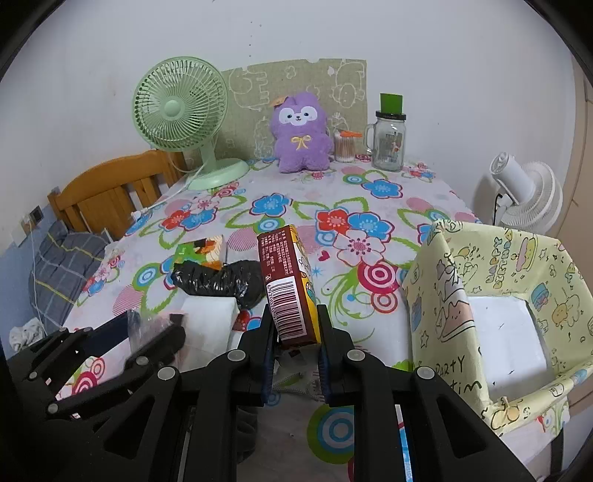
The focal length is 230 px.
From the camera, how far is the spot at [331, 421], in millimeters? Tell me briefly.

The spot at [331, 421] sits 142 mm from the camera.

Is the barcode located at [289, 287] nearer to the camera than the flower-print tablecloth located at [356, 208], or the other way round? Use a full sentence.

Comparing how far the flower-print tablecloth located at [356, 208] and the barcode located at [289, 287] are from the camera, the nearer is the barcode.

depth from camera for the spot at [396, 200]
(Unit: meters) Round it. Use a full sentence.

The spot at [396, 200] appears at a camera distance of 0.38 m.

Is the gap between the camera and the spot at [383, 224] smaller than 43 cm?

yep

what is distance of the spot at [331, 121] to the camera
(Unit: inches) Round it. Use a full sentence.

From the lens, the spot at [331, 121] is about 21 in away.

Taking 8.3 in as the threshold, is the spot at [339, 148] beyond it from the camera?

yep

